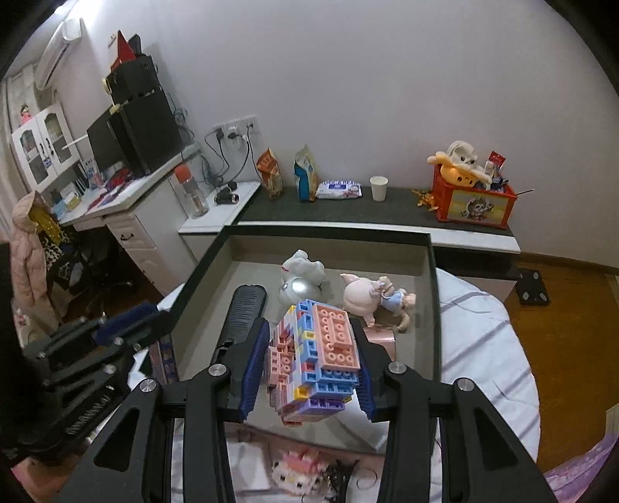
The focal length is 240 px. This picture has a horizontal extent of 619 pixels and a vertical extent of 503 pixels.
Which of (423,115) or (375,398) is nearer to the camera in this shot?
(375,398)

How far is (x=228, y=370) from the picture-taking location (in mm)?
74

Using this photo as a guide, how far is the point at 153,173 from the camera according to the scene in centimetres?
84.4

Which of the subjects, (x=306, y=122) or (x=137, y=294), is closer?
(x=306, y=122)

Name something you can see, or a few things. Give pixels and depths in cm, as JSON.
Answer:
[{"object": "pastel plastic brick block", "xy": [315, 355], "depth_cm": 8.0}]

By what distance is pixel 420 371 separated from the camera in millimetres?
198

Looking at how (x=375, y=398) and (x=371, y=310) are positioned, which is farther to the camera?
(x=371, y=310)

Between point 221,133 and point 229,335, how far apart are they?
1085mm

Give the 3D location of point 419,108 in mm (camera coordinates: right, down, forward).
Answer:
(451, -618, 715)

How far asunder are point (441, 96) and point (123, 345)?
109.0 cm

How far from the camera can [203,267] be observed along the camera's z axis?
0.971 ft

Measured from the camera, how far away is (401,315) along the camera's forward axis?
0.236 meters

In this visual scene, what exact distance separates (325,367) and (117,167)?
1.871 meters

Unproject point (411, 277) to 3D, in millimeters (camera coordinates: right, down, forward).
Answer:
(135, 16, 282)

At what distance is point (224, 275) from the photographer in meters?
0.339

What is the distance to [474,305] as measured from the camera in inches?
9.21

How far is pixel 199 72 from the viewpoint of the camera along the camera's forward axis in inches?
29.87

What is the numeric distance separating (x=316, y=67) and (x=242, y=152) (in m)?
0.549
